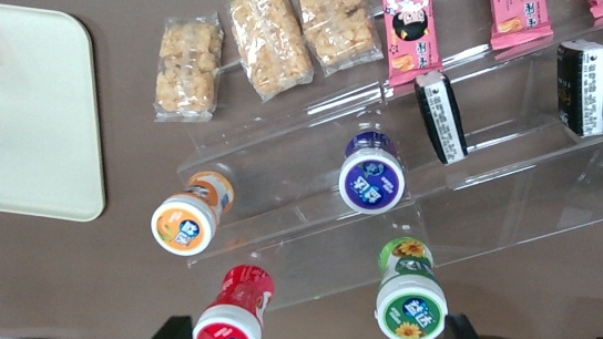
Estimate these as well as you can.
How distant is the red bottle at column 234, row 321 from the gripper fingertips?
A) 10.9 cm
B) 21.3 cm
B
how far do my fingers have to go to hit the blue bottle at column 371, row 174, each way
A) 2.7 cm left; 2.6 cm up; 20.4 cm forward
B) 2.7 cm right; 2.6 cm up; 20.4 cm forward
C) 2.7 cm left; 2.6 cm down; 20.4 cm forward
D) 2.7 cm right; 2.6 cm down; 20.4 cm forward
B
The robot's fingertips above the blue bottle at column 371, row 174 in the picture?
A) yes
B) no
B
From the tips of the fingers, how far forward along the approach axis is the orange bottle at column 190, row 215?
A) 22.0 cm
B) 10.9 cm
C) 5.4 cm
A
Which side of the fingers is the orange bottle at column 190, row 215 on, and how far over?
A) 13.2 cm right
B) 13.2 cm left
B
